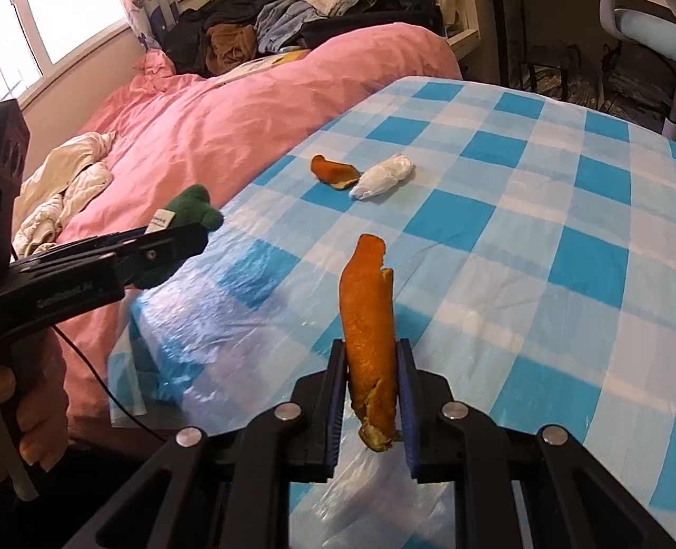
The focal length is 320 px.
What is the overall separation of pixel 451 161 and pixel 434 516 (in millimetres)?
277

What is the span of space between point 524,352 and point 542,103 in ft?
1.067

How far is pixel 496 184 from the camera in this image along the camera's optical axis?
9.41 inches

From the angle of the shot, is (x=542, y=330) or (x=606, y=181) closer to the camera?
(x=542, y=330)

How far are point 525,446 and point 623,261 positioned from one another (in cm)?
18.5

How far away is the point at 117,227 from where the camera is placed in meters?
0.338

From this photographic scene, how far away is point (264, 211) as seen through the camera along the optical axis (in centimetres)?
30.4

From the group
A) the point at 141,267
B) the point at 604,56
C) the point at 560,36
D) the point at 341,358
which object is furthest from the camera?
the point at 560,36

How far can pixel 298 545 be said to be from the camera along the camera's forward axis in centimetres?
12.5

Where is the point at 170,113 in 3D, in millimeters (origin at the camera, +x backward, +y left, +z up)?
(-608, 394, 363)

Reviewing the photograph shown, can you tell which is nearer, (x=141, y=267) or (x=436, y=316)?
(x=141, y=267)

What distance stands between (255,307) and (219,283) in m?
0.049

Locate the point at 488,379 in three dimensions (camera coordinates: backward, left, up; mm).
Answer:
(-153, -79, -56)

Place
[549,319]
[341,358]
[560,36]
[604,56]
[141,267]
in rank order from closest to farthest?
[341,358] → [141,267] → [549,319] → [604,56] → [560,36]

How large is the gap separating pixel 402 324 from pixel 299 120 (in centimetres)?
32.3

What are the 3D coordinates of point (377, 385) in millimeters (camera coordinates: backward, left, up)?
(-101, -13, -36)

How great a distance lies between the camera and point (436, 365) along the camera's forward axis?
0.552 feet

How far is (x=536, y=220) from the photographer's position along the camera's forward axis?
0.205 meters

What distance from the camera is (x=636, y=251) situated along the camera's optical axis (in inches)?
6.19

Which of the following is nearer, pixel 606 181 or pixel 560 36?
pixel 606 181

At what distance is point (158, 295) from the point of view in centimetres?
27.6

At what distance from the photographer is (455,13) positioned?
0.653m

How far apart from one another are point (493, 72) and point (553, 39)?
490 millimetres
